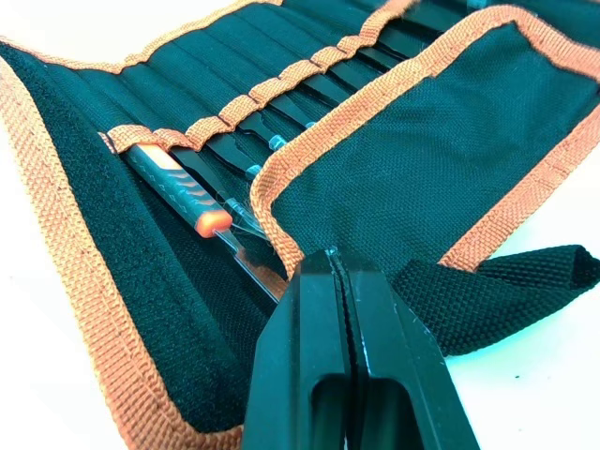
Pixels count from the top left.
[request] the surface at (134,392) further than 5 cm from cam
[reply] yes
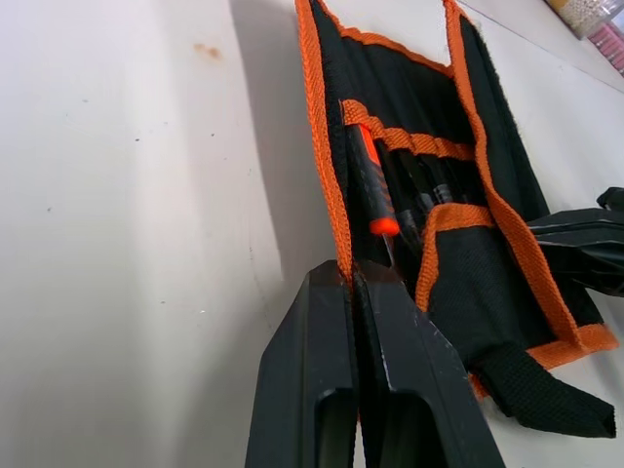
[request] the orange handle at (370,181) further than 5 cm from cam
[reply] yes
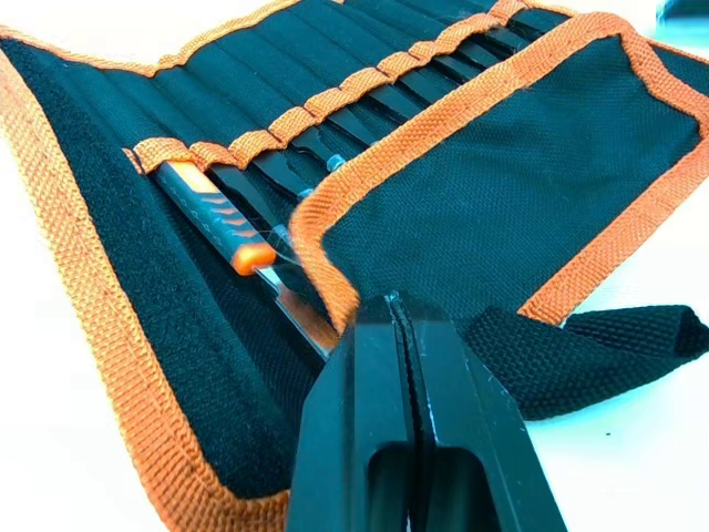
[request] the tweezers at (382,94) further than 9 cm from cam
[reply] yes
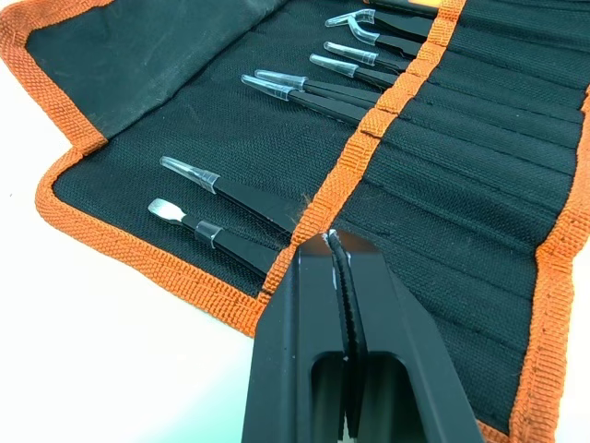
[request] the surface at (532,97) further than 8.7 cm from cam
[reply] yes
